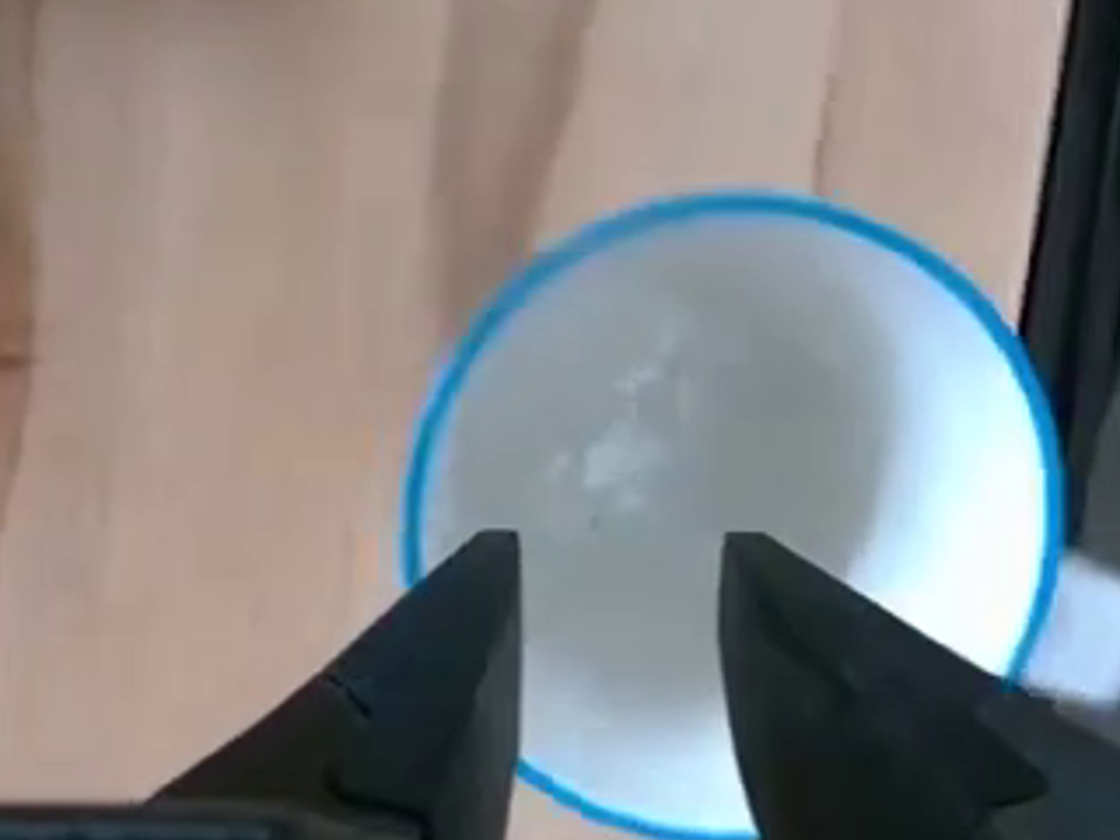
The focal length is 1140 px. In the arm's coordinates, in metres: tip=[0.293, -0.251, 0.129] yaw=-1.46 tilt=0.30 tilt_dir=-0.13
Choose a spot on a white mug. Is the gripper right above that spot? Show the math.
White mug: at (740, 372)
Where the gripper would land: (586, 512)
Error right in the image ~ 0.020 m
Error up in the image ~ 0.019 m
Image right, in the arm's axes = (cos(yaw), sin(yaw)) = (cos(-1.46), sin(-1.46)) = (0.111, -0.994)
Image up, in the arm's axes = (-sin(yaw), cos(yaw)) = (0.994, 0.111)
Move = error right * image right + error up * image up = 0.020 * (0.111, -0.994) + 0.019 * (0.994, 0.111) = (0.021, -0.018) m
Goal = tip + move = (0.293, -0.251) + (0.021, -0.018) = (0.314, -0.269) m
Distance to move = sqrt(0.021**2 + (-0.018)**2) = 0.028 m
Lined up (within 0.02 m)? 0.028 >= 0.02, so no
